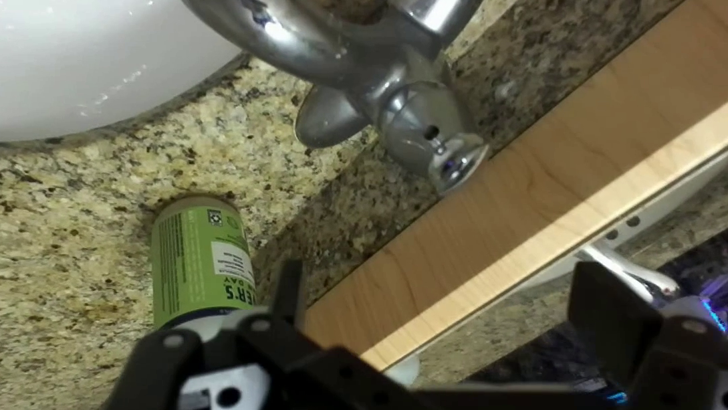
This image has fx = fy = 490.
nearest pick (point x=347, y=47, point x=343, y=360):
point x=343, y=360
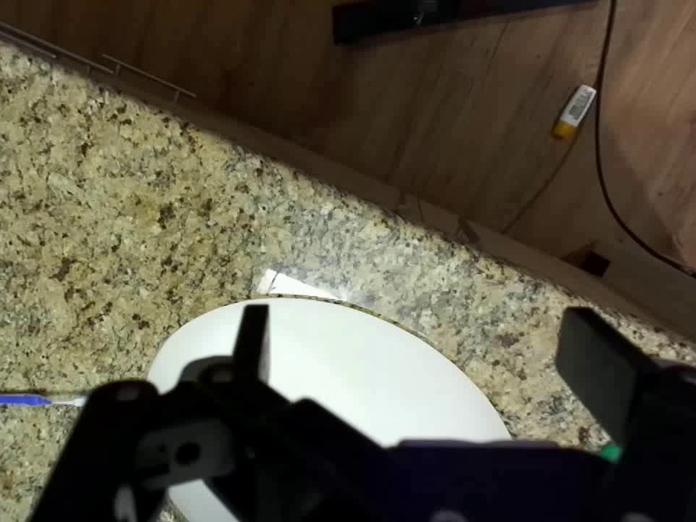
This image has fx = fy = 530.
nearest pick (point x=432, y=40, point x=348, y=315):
point x=348, y=315
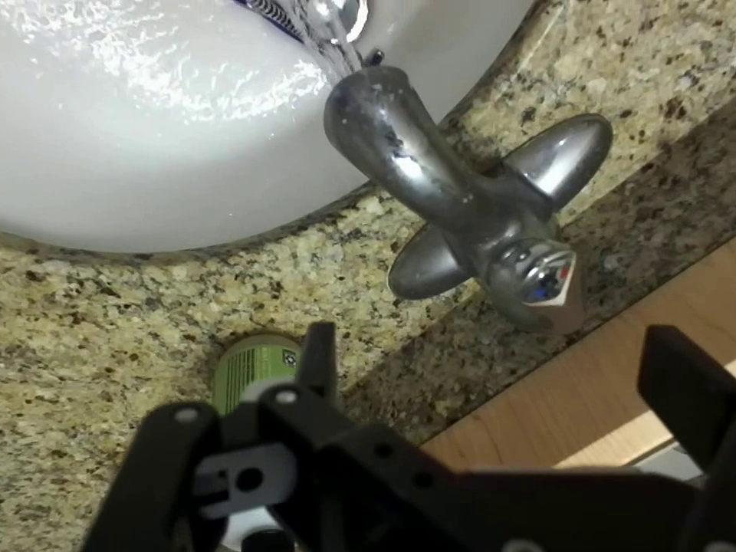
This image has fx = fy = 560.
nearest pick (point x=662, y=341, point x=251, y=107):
point x=662, y=341
